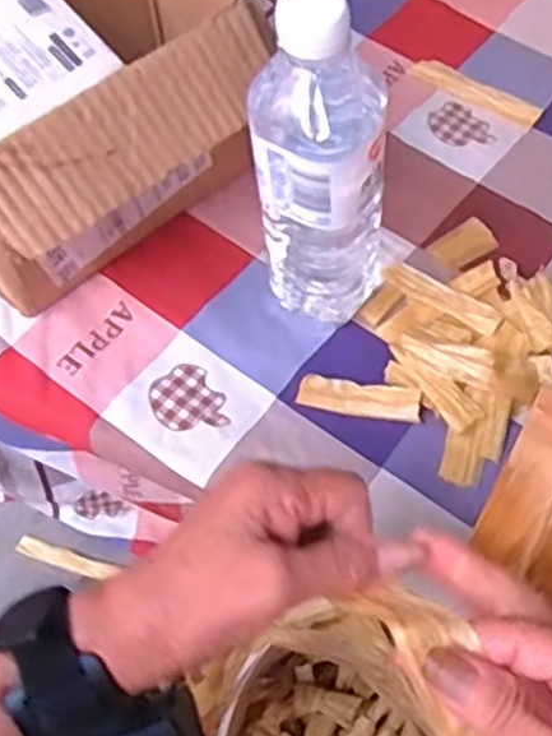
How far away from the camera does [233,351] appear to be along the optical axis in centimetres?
52.9

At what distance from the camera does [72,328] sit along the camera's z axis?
54.1 cm

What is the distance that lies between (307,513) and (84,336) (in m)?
0.249

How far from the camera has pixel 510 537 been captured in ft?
1.419

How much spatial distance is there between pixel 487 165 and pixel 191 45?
235 millimetres

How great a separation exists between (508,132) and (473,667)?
1.462 feet

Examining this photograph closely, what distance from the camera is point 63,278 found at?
1.764ft

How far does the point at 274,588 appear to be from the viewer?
0.313 m

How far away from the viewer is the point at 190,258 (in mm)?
602

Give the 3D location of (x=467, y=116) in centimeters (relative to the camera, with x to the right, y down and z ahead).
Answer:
(14.5, -18.8, 62.4)

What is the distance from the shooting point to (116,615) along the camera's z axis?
0.324 metres

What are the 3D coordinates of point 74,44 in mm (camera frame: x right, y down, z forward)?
(-104, -171, 474)

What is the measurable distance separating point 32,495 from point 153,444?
0.351 metres

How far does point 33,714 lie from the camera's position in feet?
1.028

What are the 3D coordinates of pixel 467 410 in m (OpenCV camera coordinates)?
(0.113, 0.025, 0.480)

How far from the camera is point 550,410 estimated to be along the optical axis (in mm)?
426

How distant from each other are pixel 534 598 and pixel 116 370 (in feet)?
0.980

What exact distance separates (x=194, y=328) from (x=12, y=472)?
1.065ft
